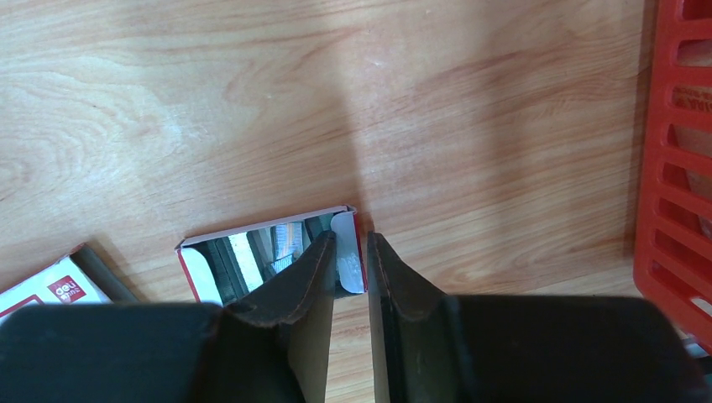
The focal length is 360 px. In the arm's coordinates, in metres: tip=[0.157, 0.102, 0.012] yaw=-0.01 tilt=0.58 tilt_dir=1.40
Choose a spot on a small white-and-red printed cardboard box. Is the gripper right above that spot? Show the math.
Small white-and-red printed cardboard box: at (233, 258)
Spot straight below the gripper: (337, 242)
Error right in the image ≈ -0.043 m
Error up in the image ≈ -0.004 m
Image right, in the arm's axes = (cos(yaw), sin(yaw)) = (cos(-0.01), sin(-0.01)) = (1.000, -0.010)
Image up, in the arm's axes = (-sin(yaw), cos(yaw)) = (0.010, 1.000)
Move = error right · image right + error up · image up = -0.043 · (1.000, -0.010) + (-0.004) · (0.010, 1.000) = (-0.043, -0.004) m
New position = tip + move = (0.157, 0.102) + (-0.043, -0.004) = (0.114, 0.098) m
Distance to move = √((-0.043)² + (-0.004)²) = 0.043 m
Lined up (within 0.02 m)? 0.043 ≥ 0.02, so no
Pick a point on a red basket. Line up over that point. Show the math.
Red basket: at (673, 247)
Spot straight below the gripper: (337, 242)
Error right in the image ≈ 0.131 m
Error up in the image ≈ 0.000 m
Image right, in the arm's axes = (cos(yaw), sin(yaw)) = (cos(-0.01), sin(-0.01)) = (1.000, -0.010)
Image up, in the arm's axes = (-sin(yaw), cos(yaw)) = (0.010, 1.000)
Move = error right · image right + error up · image up = 0.131 · (1.000, -0.010) + 0.000 · (0.010, 1.000) = (0.131, -0.001) m
New position = tip + move = (0.157, 0.102) + (0.131, -0.001) = (0.288, 0.101) m
Distance to move = √(0.131² + (-0.001)²) = 0.131 m
Lined up already (within 0.02 m)? 0.131 ≥ 0.02, so no
